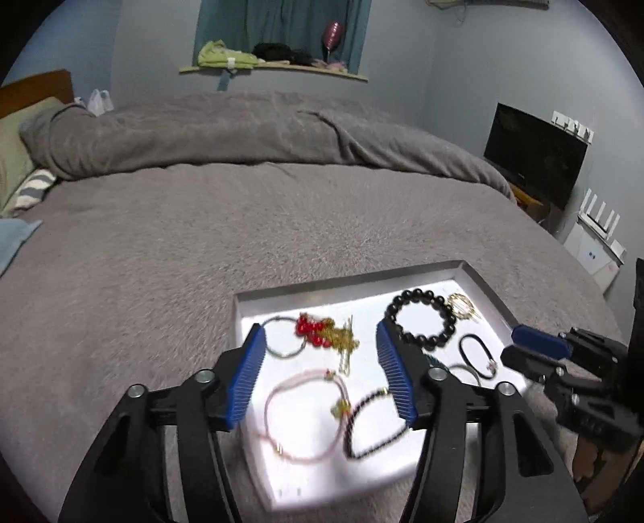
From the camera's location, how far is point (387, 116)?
3.404ft

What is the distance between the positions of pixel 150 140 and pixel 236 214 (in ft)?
1.36

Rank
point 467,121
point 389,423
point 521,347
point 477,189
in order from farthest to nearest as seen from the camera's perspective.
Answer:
1. point 467,121
2. point 477,189
3. point 389,423
4. point 521,347

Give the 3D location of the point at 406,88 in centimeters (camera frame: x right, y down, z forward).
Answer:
(81.7, -173.2, 186.5)

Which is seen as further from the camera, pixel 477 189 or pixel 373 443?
pixel 477 189

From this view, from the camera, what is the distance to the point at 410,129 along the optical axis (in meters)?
0.74

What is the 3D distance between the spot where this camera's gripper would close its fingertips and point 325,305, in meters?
0.13

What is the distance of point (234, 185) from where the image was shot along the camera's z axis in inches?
18.12

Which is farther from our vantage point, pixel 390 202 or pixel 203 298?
pixel 390 202

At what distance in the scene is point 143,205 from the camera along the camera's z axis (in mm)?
369

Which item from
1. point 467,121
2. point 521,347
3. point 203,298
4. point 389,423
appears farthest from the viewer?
point 467,121

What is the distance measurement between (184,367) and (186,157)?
536 millimetres

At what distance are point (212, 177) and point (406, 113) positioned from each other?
7.671 feet

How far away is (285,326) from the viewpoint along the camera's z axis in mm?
239

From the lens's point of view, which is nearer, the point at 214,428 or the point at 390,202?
the point at 214,428

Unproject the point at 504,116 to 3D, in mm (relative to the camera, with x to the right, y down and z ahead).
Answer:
(1205, -991, 1077)

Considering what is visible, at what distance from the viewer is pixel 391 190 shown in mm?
535

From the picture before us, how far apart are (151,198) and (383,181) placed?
521 millimetres

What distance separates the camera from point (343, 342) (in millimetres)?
231

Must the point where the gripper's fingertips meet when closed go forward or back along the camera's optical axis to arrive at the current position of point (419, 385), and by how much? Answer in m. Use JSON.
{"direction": "back", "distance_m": 0.058}

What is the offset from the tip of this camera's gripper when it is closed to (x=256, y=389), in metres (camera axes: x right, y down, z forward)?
(-0.055, 0.069, 0.056)

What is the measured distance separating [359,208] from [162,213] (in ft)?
1.16

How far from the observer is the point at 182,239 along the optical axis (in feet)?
1.03

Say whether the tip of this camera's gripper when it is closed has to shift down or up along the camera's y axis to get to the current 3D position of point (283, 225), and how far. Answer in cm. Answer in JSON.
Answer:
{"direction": "up", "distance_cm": 9.7}

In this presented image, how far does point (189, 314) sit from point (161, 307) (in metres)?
0.04

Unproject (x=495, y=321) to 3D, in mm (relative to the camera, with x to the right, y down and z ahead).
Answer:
(216, 68, 250)

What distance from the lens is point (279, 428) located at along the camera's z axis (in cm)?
16.2
